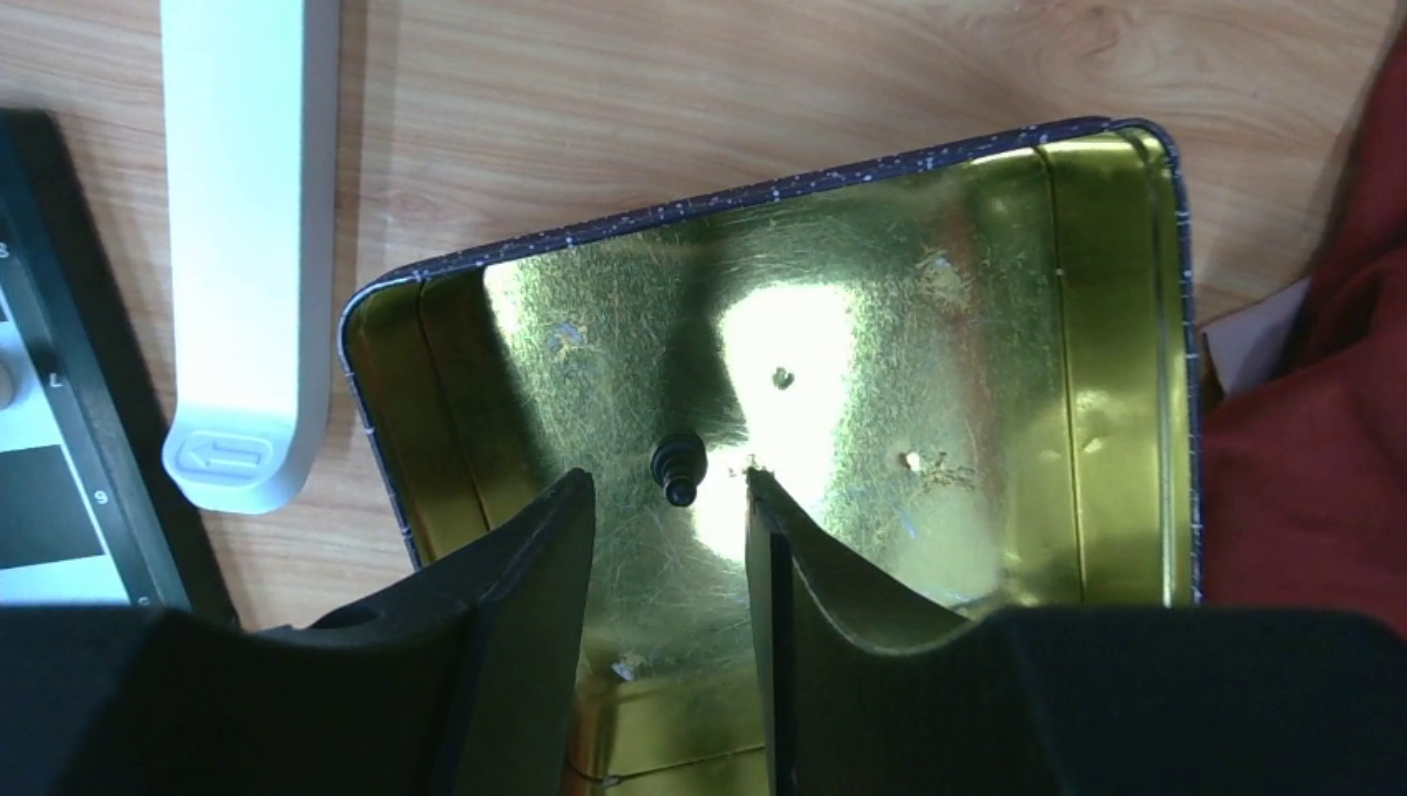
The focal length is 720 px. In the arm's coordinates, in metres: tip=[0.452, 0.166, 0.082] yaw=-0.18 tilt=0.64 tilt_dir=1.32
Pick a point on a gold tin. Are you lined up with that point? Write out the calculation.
Gold tin: at (901, 319)
Going straight down, the gripper lands at: (665, 424)
Offset right in the picture ≈ 0.064 m
Offset up in the picture ≈ 0.030 m
Picture right, in the arm's axes = (cos(yaw), sin(yaw)) = (cos(-0.18), sin(-0.18)) = (0.984, -0.179)
Picture up, in the arm's axes = (-sin(yaw), cos(yaw)) = (0.179, 0.984)
Move = offset right × picture right + offset up × picture up = 0.064 × (0.984, -0.179) + 0.030 × (0.179, 0.984) = (0.068, 0.018) m
New position = tip + move = (0.452, 0.166) + (0.068, 0.018) = (0.520, 0.184) m
Distance to move = √(0.068² + 0.018²) = 0.070 m
Lined up (within 0.02 m)? 0.070 ≥ 0.02, so no
